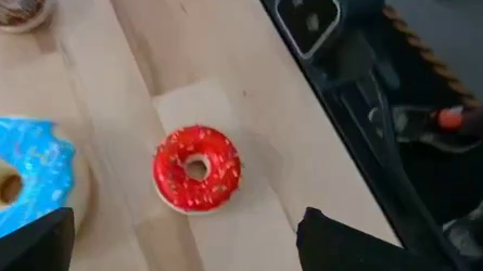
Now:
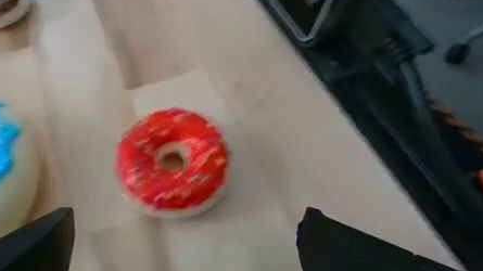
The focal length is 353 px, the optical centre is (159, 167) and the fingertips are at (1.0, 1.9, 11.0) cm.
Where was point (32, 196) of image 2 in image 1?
[86, 201]
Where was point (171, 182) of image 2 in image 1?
[200, 191]
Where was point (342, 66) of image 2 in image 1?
[330, 77]
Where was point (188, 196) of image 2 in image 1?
[212, 203]
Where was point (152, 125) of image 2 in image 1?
[181, 141]
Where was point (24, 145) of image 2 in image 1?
[78, 162]
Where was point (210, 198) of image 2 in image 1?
[227, 200]
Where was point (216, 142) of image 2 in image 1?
[232, 157]
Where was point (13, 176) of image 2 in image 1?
[76, 190]
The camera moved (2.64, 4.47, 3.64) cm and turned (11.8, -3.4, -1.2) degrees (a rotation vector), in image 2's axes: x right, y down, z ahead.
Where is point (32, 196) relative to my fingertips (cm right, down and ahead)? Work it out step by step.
In image 1: (86, 201)
Lens distortion: small
Corrected for the turn = (86, 201) rotated by (-11.8, 3.4, 1.2) degrees = (104, 275)
Shift in y = 275 - 196 = 79 px
Pixels from centre = 275 - 167 = 108 px
Depth = (focal length · move down - pixels from centre · move ahead) / shift = (353 · 4.47 - 108 · 3.64) / 79 = (1577.91 - 393.12) / 79 = 1184.79 / 79 = 15.0 cm
Right of the camera = (x - centre x) · depth / focal length = (32 - 159) · 15.0 / 353 = -5.4 cm
Down from the camera = (y - centre y) · depth / focal length = (196 - 167) · 15.0 / 353 = 1.2 cm
From the fingertips = (right, down, depth) - fingertips = (-5.4, 1.2, 15.0) - (1.0, 1.9, 11.0) = (-6.4, -0.7, 4.0) cm
Between the fingers? no
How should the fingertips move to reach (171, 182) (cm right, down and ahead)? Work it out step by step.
In image 1: (200, 191)
Lens distortion: small
Corrected for the turn = (200, 191) rotated by (-11.8, 3.4, 1.2) degrees = (222, 268)
Shift in y = 268 - 182 = 86 px
Pixels from centre = 268 - 167 = 101 px
Depth = (focal length · move down - pixels from centre · move ahead) / shift = (353 · 4.47 - 101 · 3.64) / 86 = (1577.91 - 367.64) / 86 = 1210.27 / 86 = 14.1 cm
Right of the camera = (x - centre x) · depth / focal length = (171 - 159) · 14.1 / 353 = 0.5 cm
Down from the camera = (y - centre y) · depth / focal length = (182 - 167) · 14.1 / 353 = 0.6 cm
From the fingertips = (right, down, depth) - fingertips = (0.5, 0.6, 14.1) - (1.0, 1.9, 11.0) = (-0.5, -1.3, 3.1) cm
Between the fingers? no
